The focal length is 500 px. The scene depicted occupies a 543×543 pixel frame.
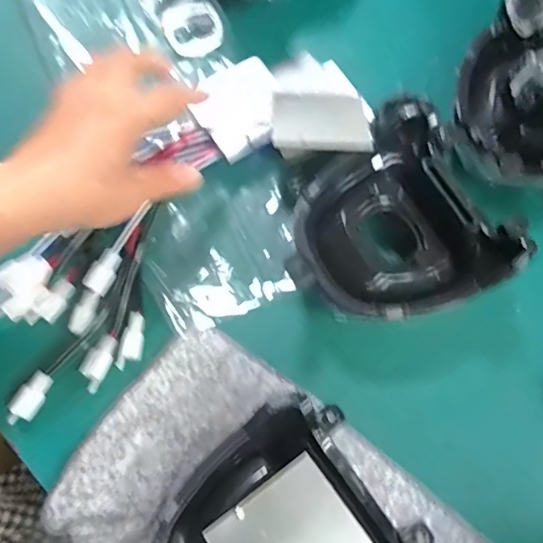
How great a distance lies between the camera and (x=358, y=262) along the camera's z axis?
345mm

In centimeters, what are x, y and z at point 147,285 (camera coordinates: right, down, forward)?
(-8.5, 1.0, 34.1)

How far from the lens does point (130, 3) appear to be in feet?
1.435

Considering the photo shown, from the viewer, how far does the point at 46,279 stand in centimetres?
33.6

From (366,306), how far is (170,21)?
283 mm

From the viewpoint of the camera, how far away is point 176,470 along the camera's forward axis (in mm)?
294

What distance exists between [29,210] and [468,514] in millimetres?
317

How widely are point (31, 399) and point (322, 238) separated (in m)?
0.218

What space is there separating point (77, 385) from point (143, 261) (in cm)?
9.3

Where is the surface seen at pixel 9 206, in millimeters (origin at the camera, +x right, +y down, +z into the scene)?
(-136, -33, 262)

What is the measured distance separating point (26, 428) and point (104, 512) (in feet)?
0.256

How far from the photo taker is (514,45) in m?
0.402

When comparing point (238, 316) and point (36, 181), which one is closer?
point (36, 181)

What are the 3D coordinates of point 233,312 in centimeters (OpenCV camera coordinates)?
(-2.7, 2.9, 34.3)

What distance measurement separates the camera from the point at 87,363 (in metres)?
0.323

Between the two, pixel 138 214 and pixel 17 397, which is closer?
pixel 17 397

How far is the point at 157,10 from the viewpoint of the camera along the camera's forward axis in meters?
0.433

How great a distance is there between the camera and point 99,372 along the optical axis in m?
0.323

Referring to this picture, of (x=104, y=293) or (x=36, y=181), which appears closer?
(x=36, y=181)

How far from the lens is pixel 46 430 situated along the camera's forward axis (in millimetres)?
309

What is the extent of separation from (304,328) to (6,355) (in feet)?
0.655
